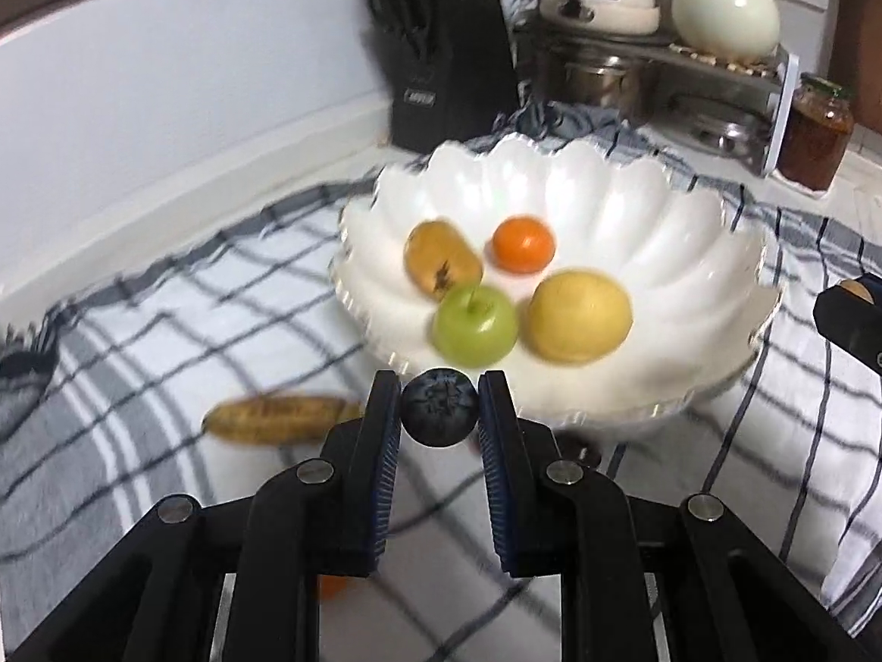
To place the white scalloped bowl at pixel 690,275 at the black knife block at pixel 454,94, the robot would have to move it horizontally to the left in the image.
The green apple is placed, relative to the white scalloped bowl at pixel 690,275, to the left in this shot.
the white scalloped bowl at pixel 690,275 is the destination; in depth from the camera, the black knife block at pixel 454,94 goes closer
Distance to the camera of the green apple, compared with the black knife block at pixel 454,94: closer.
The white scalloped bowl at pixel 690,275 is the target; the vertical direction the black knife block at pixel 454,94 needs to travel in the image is down.
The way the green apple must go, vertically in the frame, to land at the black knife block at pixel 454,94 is up.
